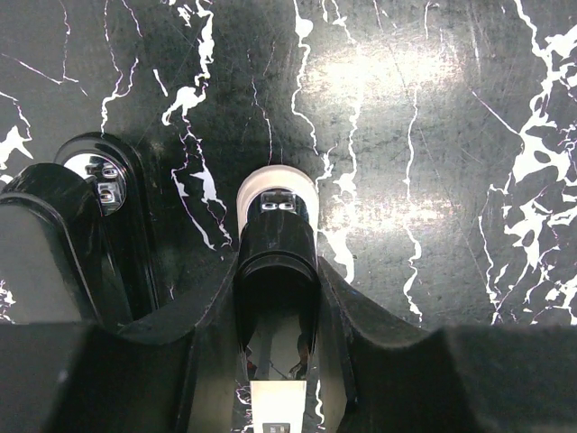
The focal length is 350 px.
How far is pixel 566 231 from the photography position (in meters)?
0.18

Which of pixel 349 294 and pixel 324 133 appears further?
pixel 324 133

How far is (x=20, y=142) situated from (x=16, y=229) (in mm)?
71

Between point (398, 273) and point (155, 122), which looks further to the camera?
point (398, 273)

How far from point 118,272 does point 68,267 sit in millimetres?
38

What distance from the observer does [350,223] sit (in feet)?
0.58

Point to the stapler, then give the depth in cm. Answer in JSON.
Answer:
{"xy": [277, 239], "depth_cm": 11.8}

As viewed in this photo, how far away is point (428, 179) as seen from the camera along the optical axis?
6.63 inches

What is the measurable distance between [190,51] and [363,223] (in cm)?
11.0

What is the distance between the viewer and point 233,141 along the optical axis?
0.16m

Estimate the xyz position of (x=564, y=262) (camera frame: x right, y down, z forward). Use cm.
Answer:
(15.2, 2.3, 18.8)

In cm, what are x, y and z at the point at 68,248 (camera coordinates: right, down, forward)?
(-6.9, 0.9, 11.2)

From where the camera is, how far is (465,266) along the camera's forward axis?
18.7cm

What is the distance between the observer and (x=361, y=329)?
0.08m

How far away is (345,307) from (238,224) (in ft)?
0.28

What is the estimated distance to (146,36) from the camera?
14.2 centimetres

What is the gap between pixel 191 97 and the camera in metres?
0.15

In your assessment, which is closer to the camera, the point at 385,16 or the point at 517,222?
the point at 385,16
